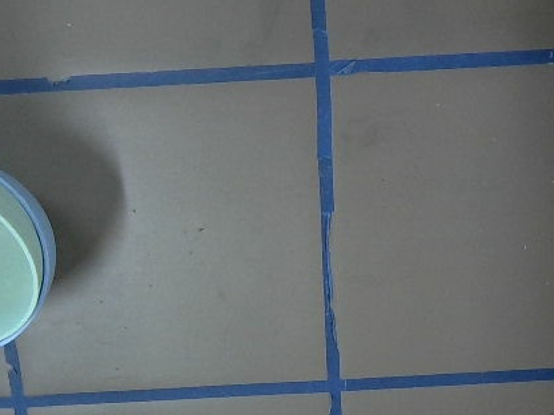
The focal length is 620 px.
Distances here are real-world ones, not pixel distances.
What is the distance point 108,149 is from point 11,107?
7.3cm

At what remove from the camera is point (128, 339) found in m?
0.476

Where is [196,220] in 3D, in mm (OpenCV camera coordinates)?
(-58, 9, 455)

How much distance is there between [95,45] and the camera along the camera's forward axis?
0.434 m

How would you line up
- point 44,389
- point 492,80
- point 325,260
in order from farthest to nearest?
point 44,389
point 325,260
point 492,80

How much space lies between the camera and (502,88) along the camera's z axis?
424 mm

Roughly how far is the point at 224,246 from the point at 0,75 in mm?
196

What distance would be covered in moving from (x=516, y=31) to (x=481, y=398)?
27.5 cm

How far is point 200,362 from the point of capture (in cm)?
47.7

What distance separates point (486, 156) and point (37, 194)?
0.324m

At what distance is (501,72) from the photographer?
1.384 feet

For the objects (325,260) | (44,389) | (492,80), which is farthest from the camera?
(44,389)

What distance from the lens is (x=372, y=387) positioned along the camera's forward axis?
474mm

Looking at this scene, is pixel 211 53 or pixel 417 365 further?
pixel 417 365

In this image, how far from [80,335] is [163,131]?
0.557ft

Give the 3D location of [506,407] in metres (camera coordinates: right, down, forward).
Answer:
(0.179, 0.156, 0.472)

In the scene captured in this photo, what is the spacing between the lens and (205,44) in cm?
43.0

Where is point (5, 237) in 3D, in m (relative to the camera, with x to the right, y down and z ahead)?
(-0.184, 0.020, 0.431)

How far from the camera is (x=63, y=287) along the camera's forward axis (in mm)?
471

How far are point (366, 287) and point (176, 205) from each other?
153 millimetres

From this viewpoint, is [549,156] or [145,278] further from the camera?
[145,278]

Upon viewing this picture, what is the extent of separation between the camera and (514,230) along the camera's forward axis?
443 mm

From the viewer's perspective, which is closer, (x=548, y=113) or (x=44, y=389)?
(x=548, y=113)
